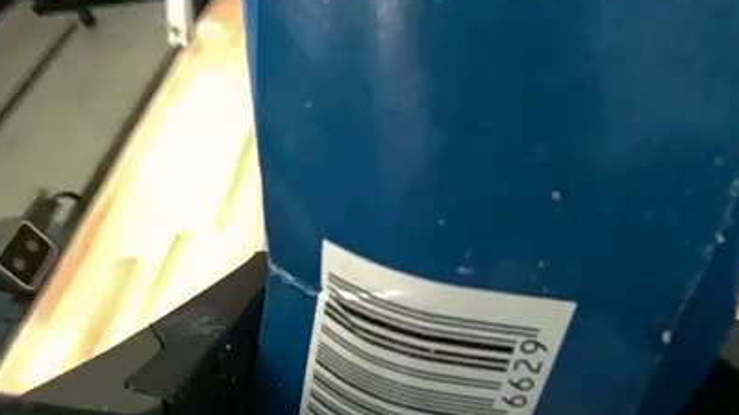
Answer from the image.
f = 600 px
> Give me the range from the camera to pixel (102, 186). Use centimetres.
The camera is 58.2 centimetres from pixel (102, 186).
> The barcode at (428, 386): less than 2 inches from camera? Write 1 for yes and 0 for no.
0
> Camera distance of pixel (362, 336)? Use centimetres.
Close to 6.6 centimetres.
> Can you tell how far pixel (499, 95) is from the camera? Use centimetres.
That's 5.2 centimetres.
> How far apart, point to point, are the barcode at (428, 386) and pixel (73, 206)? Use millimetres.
I get 573 millimetres.
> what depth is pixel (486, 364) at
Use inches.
Somewhere near 2.5 inches.
